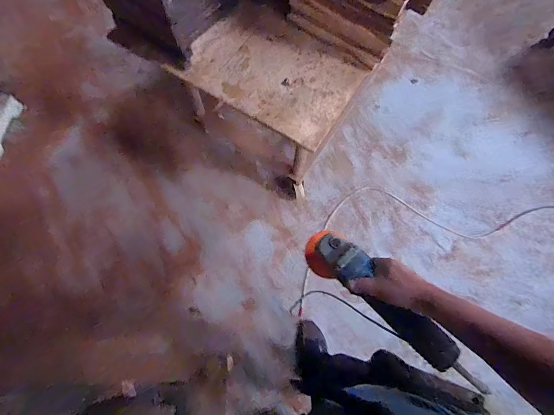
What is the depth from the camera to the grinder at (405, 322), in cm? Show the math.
Edge pixels: (309, 238), (458, 357)
Real size across the view: about 33.9 cm
Size in pixels = sqrt((458 - 309)^2 + (357 - 238)^2) = 191 px
Focal length: about 300 px
Depth = focal length * real size / size in pixels = 300 * 33.9 / 191 = 53.2 cm
